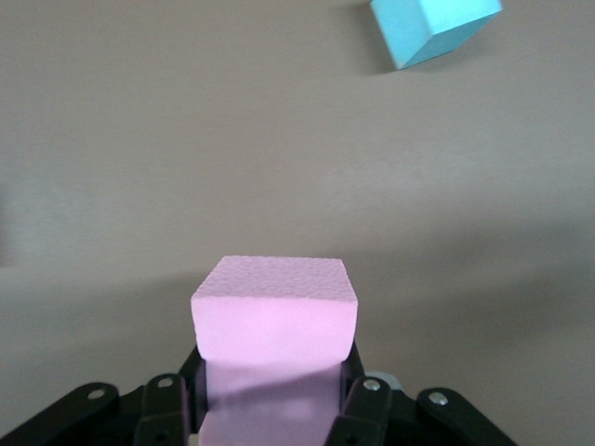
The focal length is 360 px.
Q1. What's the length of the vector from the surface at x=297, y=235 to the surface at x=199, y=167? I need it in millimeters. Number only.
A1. 93

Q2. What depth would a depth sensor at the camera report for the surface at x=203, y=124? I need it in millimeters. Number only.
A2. 278

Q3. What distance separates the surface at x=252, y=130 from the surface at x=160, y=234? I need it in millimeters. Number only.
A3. 107

